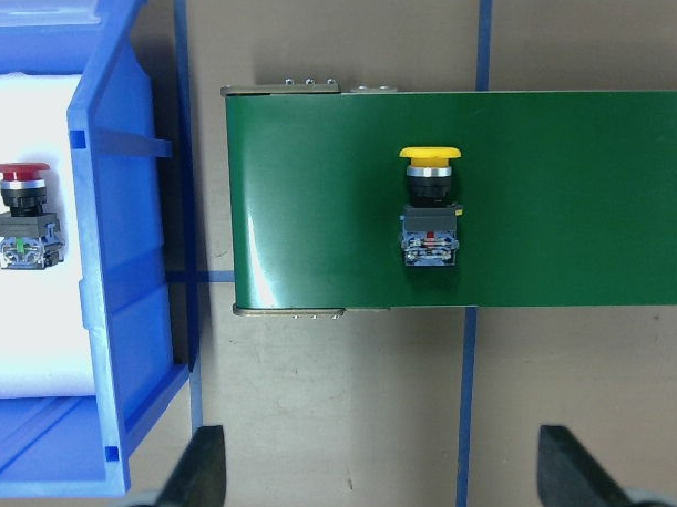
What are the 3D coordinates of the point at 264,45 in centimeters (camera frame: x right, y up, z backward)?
(-5.9, 16.5, -40.8)

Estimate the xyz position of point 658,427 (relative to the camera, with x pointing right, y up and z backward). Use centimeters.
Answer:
(28.7, -15.7, -45.5)

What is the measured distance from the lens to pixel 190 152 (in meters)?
0.423

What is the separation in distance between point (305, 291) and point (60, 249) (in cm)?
19.7

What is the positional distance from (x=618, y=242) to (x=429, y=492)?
0.276 m

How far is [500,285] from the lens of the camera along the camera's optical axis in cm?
36.6

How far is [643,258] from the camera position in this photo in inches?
14.25

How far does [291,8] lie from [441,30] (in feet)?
0.391

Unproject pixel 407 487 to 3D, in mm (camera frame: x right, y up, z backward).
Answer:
(63, -214, -469)

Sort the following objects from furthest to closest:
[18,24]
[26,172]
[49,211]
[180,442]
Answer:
[180,442]
[49,211]
[26,172]
[18,24]

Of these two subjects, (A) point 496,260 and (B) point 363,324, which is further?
(B) point 363,324

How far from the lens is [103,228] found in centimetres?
31.5

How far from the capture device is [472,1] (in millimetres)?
400

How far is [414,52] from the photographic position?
16.03 inches

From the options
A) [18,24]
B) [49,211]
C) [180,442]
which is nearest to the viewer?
[18,24]

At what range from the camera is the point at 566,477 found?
125mm

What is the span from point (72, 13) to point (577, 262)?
0.387 m

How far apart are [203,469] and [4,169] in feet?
1.101

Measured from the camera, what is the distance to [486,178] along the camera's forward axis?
356 millimetres

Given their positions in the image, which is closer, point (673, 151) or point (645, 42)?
point (673, 151)

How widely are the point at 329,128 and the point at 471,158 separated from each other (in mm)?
100

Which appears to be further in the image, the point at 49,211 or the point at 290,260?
the point at 49,211

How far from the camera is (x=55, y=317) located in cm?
41.4
